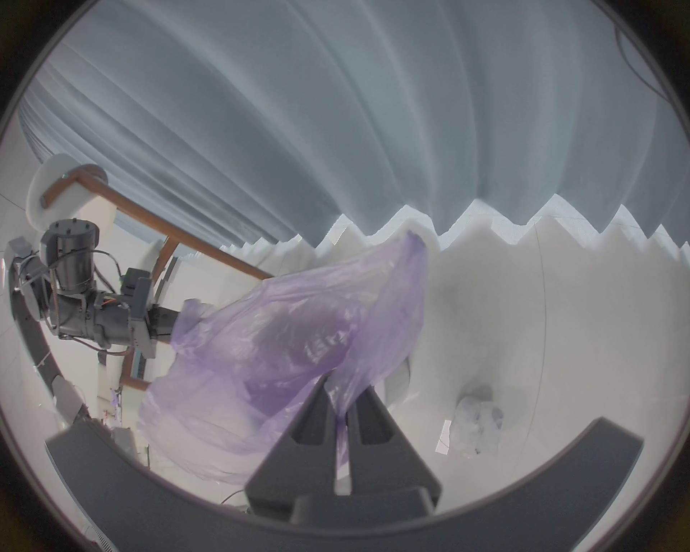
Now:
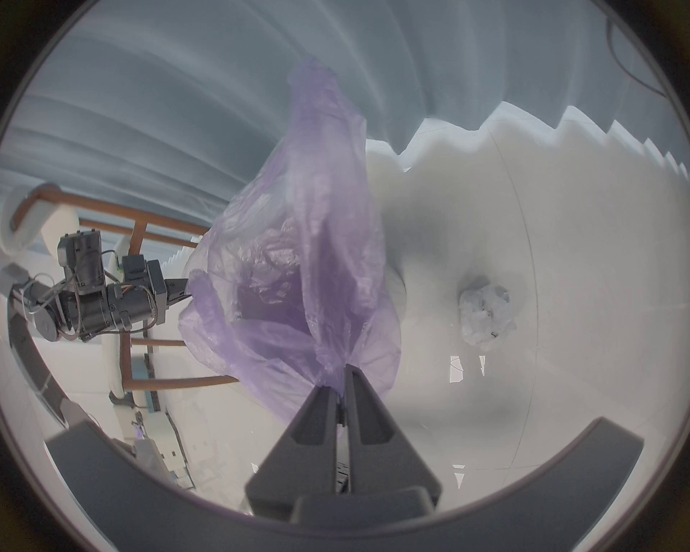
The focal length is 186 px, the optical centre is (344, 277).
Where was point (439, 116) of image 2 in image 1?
[489, 202]
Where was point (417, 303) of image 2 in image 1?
[418, 393]
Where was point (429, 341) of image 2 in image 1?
[418, 432]
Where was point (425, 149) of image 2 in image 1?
[467, 235]
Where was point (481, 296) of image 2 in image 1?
[478, 409]
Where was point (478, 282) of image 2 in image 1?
[481, 391]
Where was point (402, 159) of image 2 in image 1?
[442, 239]
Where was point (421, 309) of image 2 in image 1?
[419, 401]
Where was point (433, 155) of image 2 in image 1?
[473, 243]
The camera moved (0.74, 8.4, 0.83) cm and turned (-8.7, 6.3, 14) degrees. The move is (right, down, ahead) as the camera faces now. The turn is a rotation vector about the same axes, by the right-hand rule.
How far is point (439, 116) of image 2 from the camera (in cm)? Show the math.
Match in image 1: (489, 202)
Lens distortion: too large to triangulate
Depth by eye: about 31.8 cm
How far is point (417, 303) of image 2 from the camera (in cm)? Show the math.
Match in image 1: (418, 393)
Lens distortion: too large to triangulate
Depth by eye: about 33.1 cm
